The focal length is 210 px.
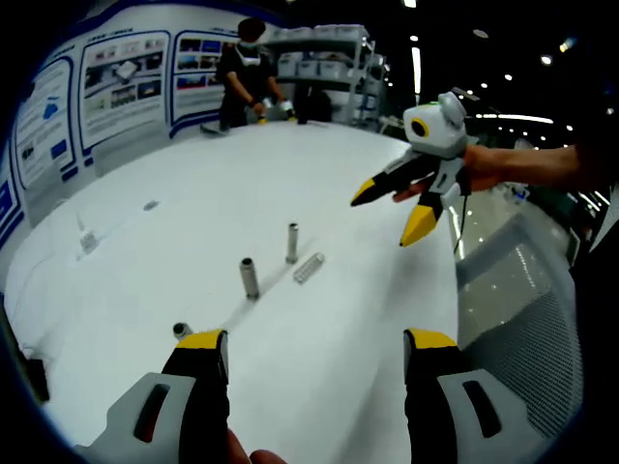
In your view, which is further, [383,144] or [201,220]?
[383,144]

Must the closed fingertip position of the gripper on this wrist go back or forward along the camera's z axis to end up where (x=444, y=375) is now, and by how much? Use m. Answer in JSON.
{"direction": "back", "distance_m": 0.060}

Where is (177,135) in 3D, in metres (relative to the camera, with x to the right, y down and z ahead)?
(-1.452, -1.086, 1.654)

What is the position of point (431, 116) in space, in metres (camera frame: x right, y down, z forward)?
(0.136, -0.138, 0.176)

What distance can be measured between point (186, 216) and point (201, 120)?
2.242 m

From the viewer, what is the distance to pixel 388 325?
8.25 inches

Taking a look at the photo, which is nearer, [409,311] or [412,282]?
[409,311]

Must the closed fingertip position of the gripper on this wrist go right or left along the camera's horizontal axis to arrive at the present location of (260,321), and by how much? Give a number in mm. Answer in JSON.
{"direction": "left", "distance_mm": 59}

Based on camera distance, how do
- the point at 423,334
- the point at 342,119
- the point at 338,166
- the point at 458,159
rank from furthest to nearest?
the point at 342,119, the point at 338,166, the point at 458,159, the point at 423,334

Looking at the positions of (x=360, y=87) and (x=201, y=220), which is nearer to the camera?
(x=201, y=220)

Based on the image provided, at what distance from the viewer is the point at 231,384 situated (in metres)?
0.140

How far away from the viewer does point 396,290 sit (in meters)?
0.252

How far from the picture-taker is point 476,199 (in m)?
2.869

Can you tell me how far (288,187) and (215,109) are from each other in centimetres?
231.8

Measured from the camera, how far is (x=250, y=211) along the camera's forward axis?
1.183ft

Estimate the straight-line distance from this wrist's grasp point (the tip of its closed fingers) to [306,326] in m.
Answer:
0.095

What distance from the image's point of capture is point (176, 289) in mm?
210

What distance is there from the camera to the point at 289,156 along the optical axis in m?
0.651

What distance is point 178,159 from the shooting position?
59.3 centimetres

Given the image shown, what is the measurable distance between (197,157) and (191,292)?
587 mm

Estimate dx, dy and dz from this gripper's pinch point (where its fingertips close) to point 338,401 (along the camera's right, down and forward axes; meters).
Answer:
(0.019, 0.090, 0.025)

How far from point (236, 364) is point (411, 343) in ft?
0.515

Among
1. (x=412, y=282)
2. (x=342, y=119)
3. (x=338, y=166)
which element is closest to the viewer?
(x=412, y=282)

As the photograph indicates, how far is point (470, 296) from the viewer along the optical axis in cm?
118.1

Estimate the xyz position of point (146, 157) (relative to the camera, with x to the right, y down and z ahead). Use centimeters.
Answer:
(-74.3, -35.7, 64.1)

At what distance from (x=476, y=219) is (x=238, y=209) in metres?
3.019

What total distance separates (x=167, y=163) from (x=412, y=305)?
793 millimetres
